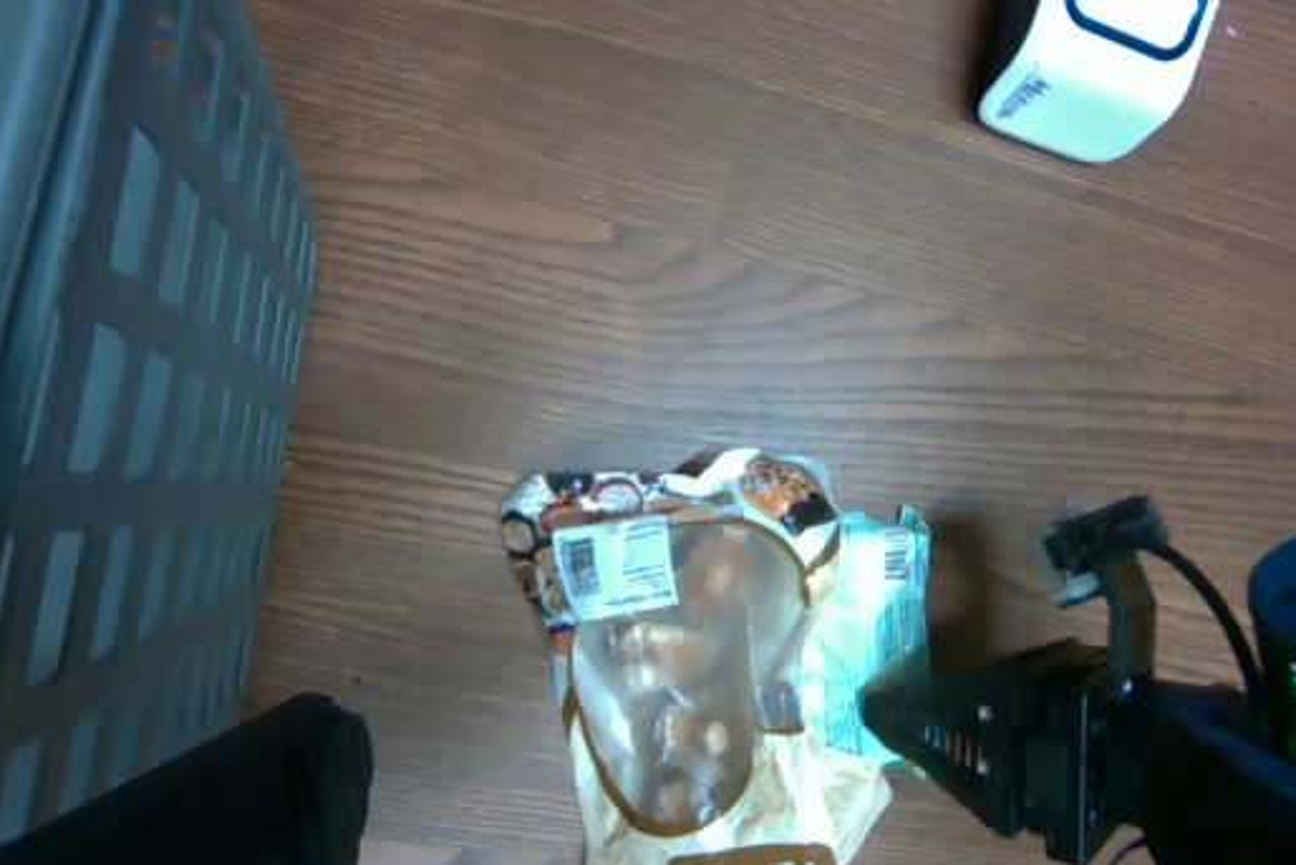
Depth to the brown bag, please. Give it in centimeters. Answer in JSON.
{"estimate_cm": 37.2}

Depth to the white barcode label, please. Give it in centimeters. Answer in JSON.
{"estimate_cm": 34.0}

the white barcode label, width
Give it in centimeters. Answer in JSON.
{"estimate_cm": 4.7}

